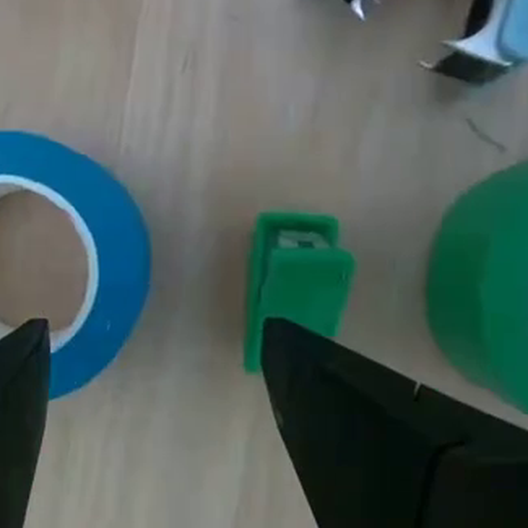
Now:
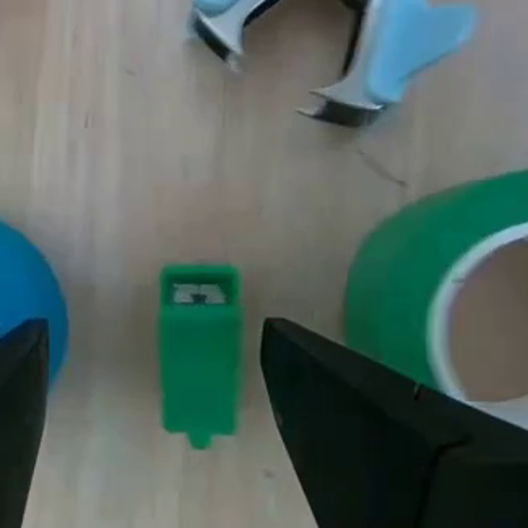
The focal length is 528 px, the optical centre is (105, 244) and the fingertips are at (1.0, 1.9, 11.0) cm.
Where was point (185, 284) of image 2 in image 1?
[288, 231]
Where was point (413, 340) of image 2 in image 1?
[519, 296]
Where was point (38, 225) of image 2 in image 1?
[129, 162]
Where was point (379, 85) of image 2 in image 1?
[513, 41]
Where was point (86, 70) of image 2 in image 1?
[191, 11]
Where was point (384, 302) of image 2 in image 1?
[488, 257]
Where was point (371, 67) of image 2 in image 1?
[507, 22]
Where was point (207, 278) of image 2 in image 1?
[305, 226]
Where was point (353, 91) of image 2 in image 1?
[484, 46]
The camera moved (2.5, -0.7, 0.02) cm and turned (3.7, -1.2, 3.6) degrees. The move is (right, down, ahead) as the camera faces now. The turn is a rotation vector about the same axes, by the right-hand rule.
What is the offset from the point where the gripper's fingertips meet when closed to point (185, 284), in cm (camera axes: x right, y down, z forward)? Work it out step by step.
Same point in image 1: (288, 231)
Lens distortion: small
Corrected for the turn = (288, 231) rotated by (-3.7, 1.2, -3.6) degrees = (300, 253)
Parallax in x = 300 − 185 = 115 px
Pixels from centre = 300 − 105 = 195 px
Depth = (focal length × move right − pixels from centre × move ahead) / parallax = (528 × 2.5 − 195 × 0.02) / 115 = (1320 − 3.9) / 115 = 1316.1 / 115 = 11.4 cm
Right of the camera = (x − centre x) × depth / focal length = (185 − 105) × 11.4 / 528 = 1.7 cm
Down from the camera = (y − centre y) × depth / focal length = (284 − 244) × 11.4 / 528 = 0.9 cm
From the fingertips = (right, down, depth) − fingertips = (1.7, 0.9, 11.4) − (1.0, 1.9, 11.0) = (0.7, -1.0, 0.4) cm
Between the fingers? maybe
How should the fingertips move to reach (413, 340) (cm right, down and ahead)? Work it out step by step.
Same point in image 1: (519, 296)
Lens distortion: small
Corrected for the turn = (519, 296) rotated by (-3.7, 1.2, -3.6) degrees = (544, 305)
Parallax in x = 544 − 413 = 131 px
Pixels from centre = 544 − 105 = 439 px
Depth = (focal length × move right − pixels from centre × move ahead) / parallax = (528 × 2.5 − 439 × 0.02) / 131 = (1320 − 8.78) / 131 = 1311.22 / 131 = 10.0 cm
Right of the camera = (x − centre x) × depth / focal length = (413 − 105) × 10.0 / 528 = 5.8 cm
Down from the camera = (y − centre y) × depth / focal length = (340 − 244) × 10.0 / 528 = 1.8 cm
From the fingertips = (right, down, depth) − fingertips = (5.8, 1.8, 10.0) − (1.0, 1.9, 11.0) = (4.8, -0.1, -1.0) cm
Between the fingers? maybe
